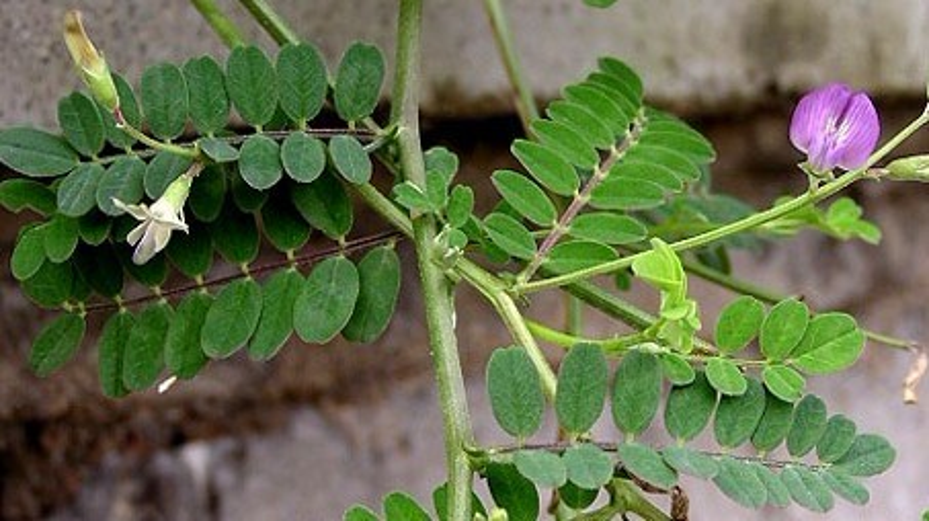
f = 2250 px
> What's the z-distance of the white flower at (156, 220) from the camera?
26.2 centimeters, roughly.
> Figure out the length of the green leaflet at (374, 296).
1.2 centimeters.
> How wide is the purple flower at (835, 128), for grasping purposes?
Probably around 1.0 centimeters.
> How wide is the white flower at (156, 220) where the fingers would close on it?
The white flower at (156, 220): about 0.9 centimeters.
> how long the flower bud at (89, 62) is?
I'd guess 1.2 centimeters.
